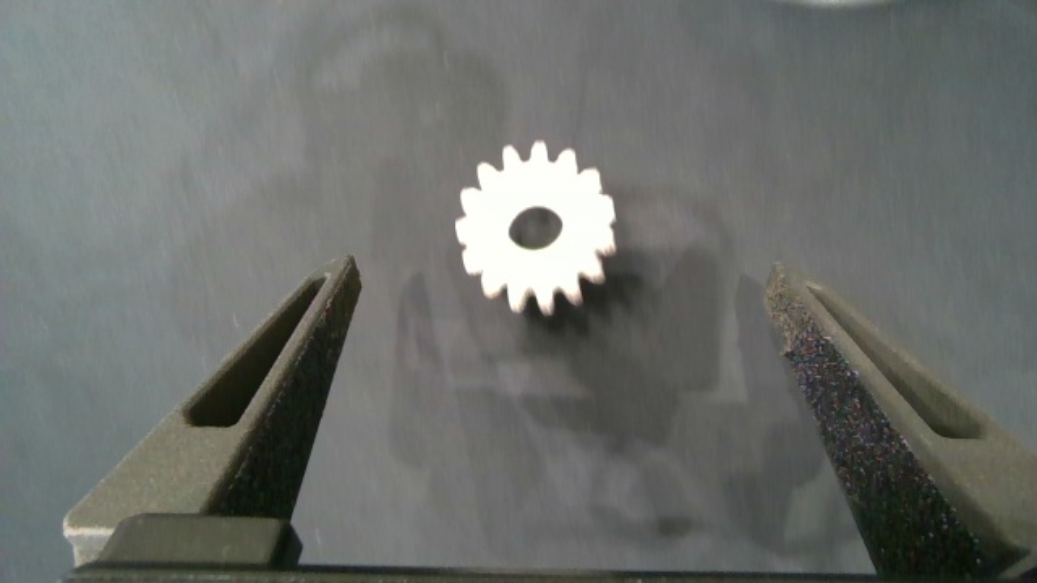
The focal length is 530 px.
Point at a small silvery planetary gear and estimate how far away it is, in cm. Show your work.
Location: (538, 185)
Edges: (459, 241), (615, 216)
Span in pixels = √((615 − 459)² + (241 − 216)²) = 158 px
Real span ≈ 4.2 cm
Depth = focal length × real span / span in pixels = 530 × 4.2 / 158 = 14.1 cm
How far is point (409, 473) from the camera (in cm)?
17.1
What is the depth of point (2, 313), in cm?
18.5
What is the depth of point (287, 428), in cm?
8.6
